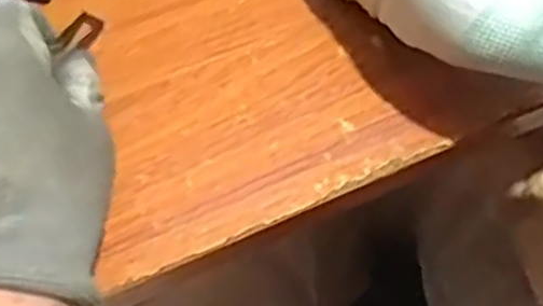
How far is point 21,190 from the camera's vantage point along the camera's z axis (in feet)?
1.007

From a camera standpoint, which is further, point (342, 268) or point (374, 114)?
point (342, 268)

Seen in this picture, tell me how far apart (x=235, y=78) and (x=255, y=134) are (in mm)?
32

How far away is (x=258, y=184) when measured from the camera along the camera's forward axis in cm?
38.4

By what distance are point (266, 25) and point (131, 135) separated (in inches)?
3.47

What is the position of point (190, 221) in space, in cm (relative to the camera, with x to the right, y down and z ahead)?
(-3.6, 3.0, 37.5)

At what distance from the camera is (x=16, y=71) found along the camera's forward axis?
32.0 centimetres

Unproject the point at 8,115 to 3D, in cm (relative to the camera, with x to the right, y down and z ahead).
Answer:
(-9.8, -1.4, 31.3)

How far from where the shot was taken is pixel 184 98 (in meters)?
0.401

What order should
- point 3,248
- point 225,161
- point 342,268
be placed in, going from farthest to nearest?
point 342,268 > point 225,161 > point 3,248

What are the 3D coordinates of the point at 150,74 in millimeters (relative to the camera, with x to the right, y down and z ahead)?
(-58, -38, 405)

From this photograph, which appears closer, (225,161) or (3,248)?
(3,248)

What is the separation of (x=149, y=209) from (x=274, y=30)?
11.1 cm

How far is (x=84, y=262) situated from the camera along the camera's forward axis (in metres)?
0.308

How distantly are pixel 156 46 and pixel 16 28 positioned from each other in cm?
8.7

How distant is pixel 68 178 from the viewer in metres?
0.316

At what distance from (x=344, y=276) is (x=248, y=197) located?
0.396 metres

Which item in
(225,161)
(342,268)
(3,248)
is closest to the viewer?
(3,248)

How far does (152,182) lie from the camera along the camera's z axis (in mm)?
383

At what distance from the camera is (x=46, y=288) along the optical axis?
30.0 centimetres

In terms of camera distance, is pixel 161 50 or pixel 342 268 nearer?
pixel 161 50

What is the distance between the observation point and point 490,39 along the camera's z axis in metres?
0.340

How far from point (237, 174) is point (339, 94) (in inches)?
2.50
